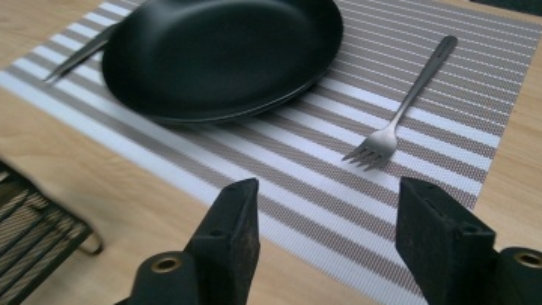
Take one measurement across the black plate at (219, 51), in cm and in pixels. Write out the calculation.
True size ≈ 19.7 cm
Opposite edges: (103, 61), (331, 61)
Size in the image = 331 − 103 = 228 px
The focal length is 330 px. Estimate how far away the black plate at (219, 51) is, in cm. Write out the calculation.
Distance = focal length × true size / size in the image = 330 × 19.7 / 228 = 28.5 cm
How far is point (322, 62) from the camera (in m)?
0.261
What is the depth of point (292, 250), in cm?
20.4
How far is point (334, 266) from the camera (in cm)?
19.7
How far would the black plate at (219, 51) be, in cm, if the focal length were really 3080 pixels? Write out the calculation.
Distance = focal length × true size / size in the image = 3080 × 19.7 / 228 = 266.1 cm
